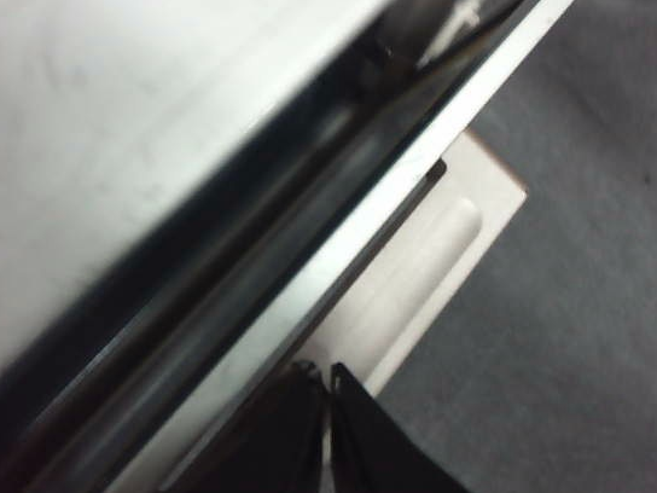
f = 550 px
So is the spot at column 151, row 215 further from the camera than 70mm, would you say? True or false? True.
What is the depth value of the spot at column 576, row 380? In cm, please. 32.7cm or so.
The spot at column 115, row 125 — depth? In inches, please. That's 4.4in.
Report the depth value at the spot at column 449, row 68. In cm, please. 15.4cm, roughly.
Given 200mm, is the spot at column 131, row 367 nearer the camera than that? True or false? True.
